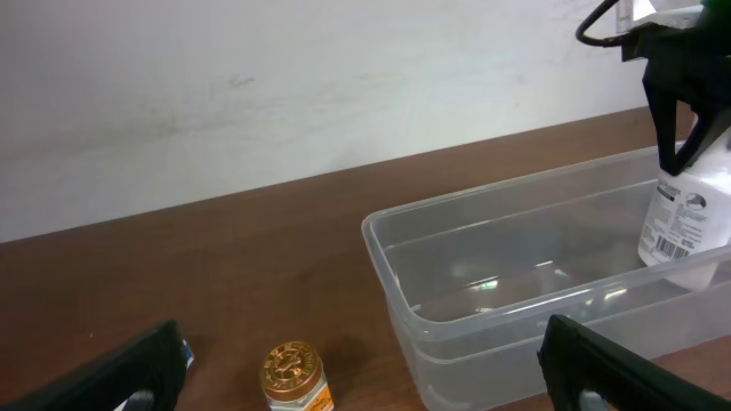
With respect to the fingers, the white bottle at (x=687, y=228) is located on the right.
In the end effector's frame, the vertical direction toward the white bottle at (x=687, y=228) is down.
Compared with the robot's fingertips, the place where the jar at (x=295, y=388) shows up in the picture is lower.
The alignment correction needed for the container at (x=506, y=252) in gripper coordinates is 5.1in to the right and 4.6in down.
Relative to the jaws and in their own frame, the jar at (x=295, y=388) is 1.7in to the left, 5.1in down and 3.3in forward.
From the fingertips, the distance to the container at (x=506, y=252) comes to 11.0in.
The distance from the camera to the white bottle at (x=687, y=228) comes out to 10.6in.
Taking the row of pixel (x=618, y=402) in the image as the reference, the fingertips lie above it.
